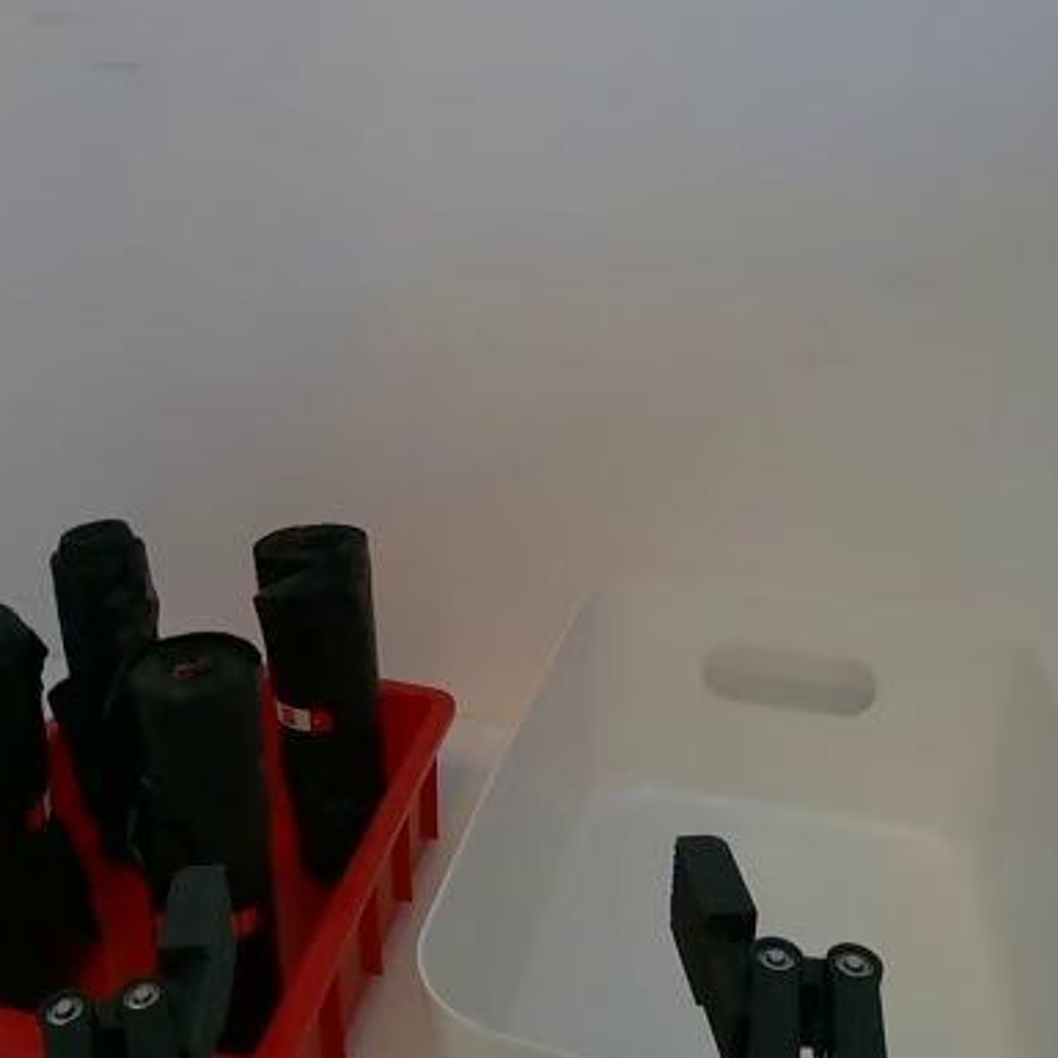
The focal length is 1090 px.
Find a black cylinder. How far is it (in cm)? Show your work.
Location: (196, 682)
Edges: (152, 848), (268, 840)
Size in the image = sqrt((268 - 152)^2 + (848 - 840)^2) = 116 px
Real size: about 3.7 cm
Distance from the camera = focal length * real size / size in the image = 1090 * 3.7 / 116 = 34.8 cm
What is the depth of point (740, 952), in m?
0.14
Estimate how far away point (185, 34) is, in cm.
53.1
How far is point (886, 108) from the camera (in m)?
0.46
